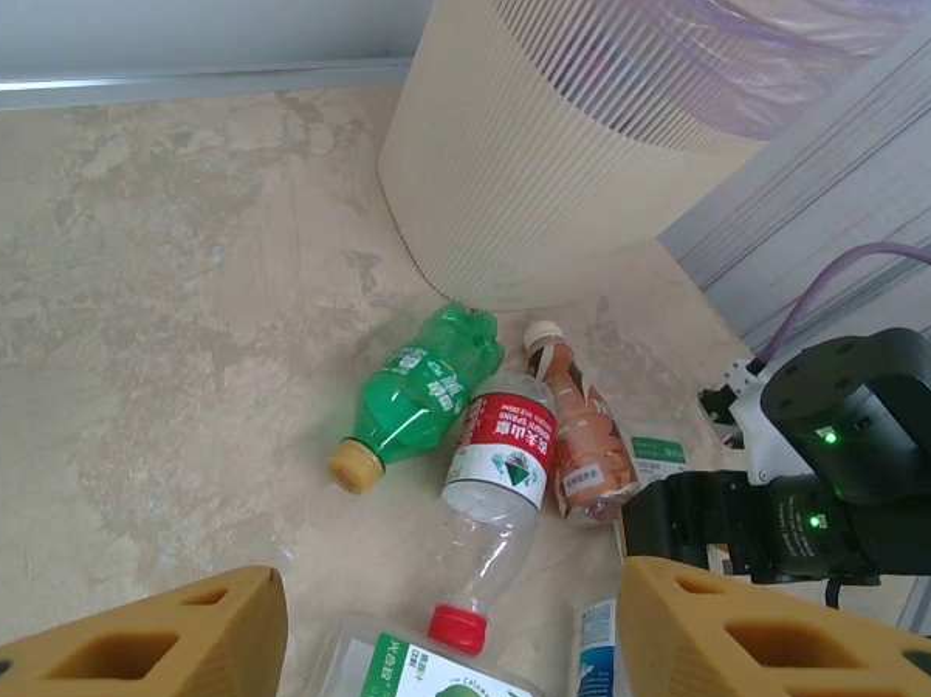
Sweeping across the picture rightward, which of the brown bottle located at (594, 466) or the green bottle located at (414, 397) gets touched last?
the brown bottle
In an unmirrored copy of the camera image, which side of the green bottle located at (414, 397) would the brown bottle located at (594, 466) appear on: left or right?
right
